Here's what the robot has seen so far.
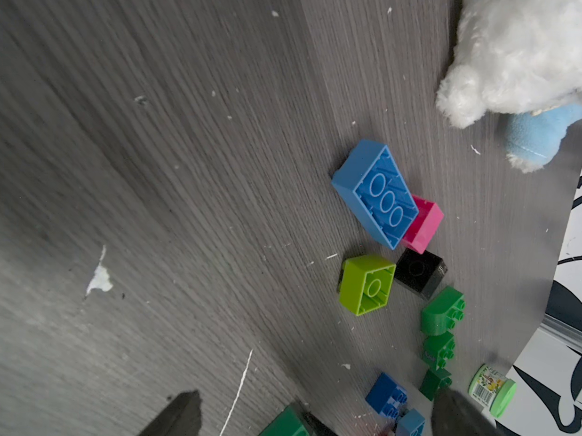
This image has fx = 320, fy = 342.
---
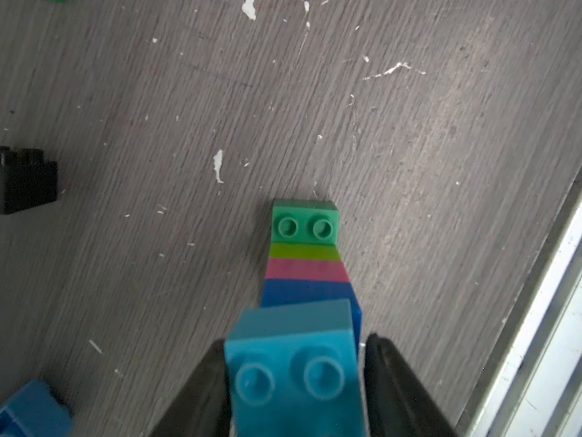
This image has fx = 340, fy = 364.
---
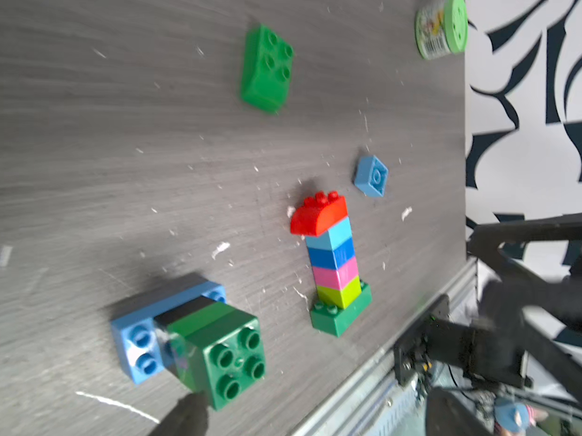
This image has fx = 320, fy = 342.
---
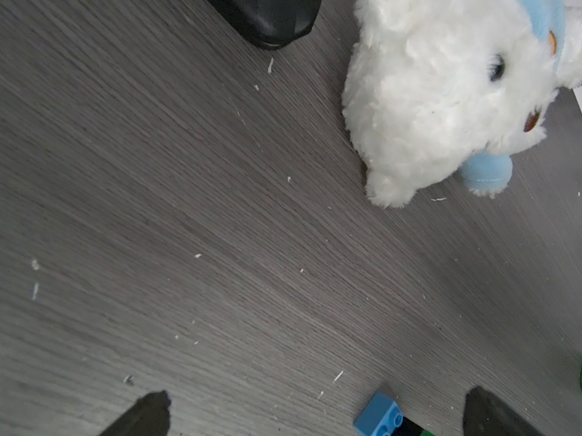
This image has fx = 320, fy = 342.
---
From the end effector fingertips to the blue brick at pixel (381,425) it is 16.4 cm.
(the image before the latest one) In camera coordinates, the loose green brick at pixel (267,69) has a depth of 22.8 cm.
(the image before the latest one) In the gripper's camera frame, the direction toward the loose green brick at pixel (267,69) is up.
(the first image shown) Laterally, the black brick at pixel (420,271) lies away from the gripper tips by 8.7 cm right.
